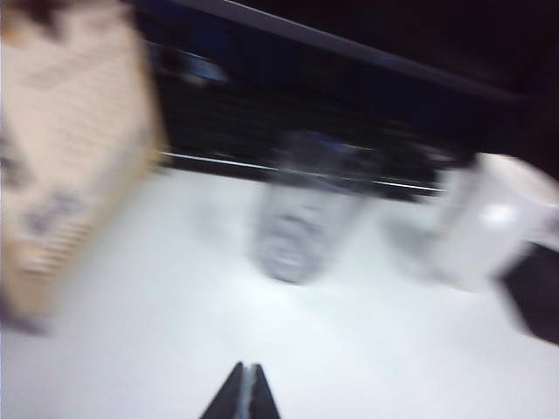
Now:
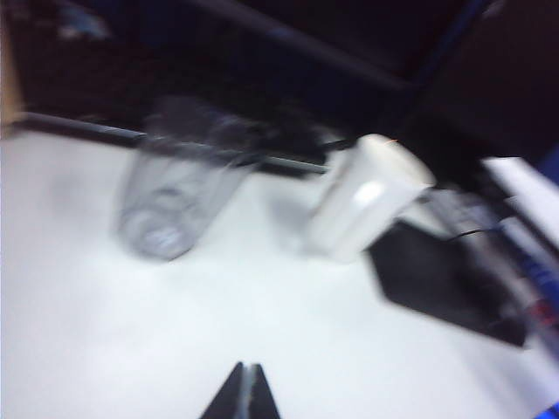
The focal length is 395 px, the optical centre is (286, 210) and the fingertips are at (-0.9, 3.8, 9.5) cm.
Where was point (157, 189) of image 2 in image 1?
[286, 217]
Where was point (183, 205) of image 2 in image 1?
[309, 230]
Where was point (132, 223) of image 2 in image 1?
[265, 248]
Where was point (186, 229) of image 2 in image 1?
[312, 252]
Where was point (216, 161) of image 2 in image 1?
[335, 189]
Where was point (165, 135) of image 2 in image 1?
[294, 168]
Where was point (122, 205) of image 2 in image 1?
[258, 231]
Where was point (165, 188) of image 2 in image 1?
[293, 216]
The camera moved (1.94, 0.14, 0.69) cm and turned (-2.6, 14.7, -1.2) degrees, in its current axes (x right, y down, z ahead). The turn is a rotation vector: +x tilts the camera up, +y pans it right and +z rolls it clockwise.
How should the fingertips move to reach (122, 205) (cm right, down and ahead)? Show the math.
Same point in image 1: (258, 231)
Lens distortion: small
Without the rotation = (258, 231) rotated by (2.6, -14.7, 1.2) degrees = (152, 212)
Parallax in x = 152 − 122 = 30 px
Pixels from centre = 152 − 286 = -134 px
Depth = (focal length × move right − pixels from centre × move ahead) / parallax = (395 × 1.94 − (-134) × 0.69) / 30 = (766.3 − (-92.46)) / 30 = 858.76 / 30 = 28.6 cm
Right of the camera = (x − centre x) × depth / focal length = (122 − 286) × 28.6 / 395 = -11.9 cm
Down from the camera = (y − centre y) × depth / focal length = (205 − 210) × 28.6 / 395 = -0.4 cm
From the fingertips = (right, down, depth) − fingertips = (-11.9, -0.4, 28.6) − (-0.9, 3.8, 9.5) = (-11.0, -4.2, 19.1) cm
Would the fingertips close on that exact spot? no
